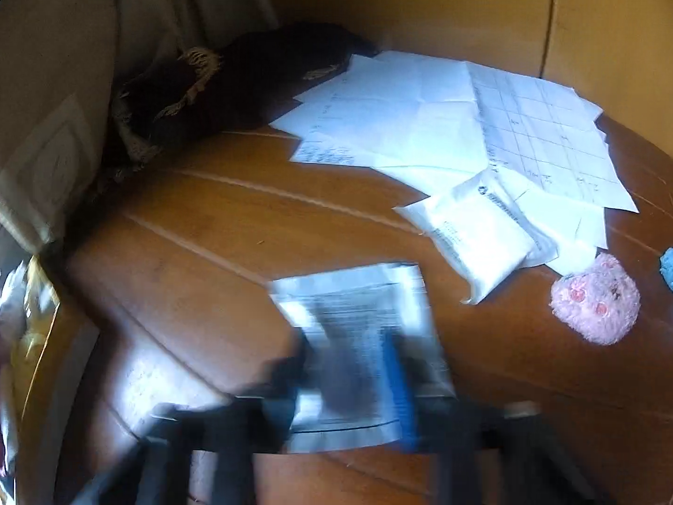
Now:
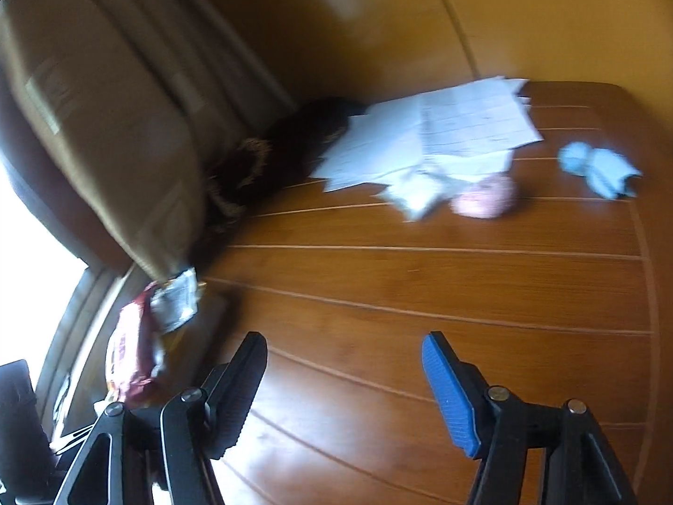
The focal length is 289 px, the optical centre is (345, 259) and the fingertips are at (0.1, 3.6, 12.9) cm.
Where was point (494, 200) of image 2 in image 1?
[622, 322]
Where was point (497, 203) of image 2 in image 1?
[622, 326]
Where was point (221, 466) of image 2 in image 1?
out of view
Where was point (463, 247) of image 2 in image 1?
[550, 383]
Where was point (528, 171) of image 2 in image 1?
[628, 259]
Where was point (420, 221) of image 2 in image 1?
[483, 300]
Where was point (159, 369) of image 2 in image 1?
[10, 456]
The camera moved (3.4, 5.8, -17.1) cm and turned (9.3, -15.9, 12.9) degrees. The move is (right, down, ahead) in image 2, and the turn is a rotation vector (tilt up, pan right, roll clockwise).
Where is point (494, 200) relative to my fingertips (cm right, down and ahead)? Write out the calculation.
Same point in image 1: (622, 322)
Lens distortion: too large to triangulate
Estimated depth ≈ 21.3 cm
Right of the camera ≈ 12.4 cm
Down from the camera ≈ -4.8 cm
From the fingertips = (right, down, depth) - fingertips = (12.4, -4.8, 21.3) - (0.1, 3.6, 12.9) = (12.3, -8.4, 8.4) cm
Between the fingers? no
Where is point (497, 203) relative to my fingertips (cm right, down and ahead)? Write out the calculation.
Same point in image 1: (622, 326)
Lens distortion: too large to triangulate
Estimated depth ≈ 21.3 cm
Right of the camera ≈ 12.6 cm
Down from the camera ≈ -4.6 cm
From the fingertips = (right, down, depth) - fingertips = (12.6, -4.6, 21.3) - (0.1, 3.6, 12.9) = (12.5, -8.2, 8.4) cm
Between the fingers? no
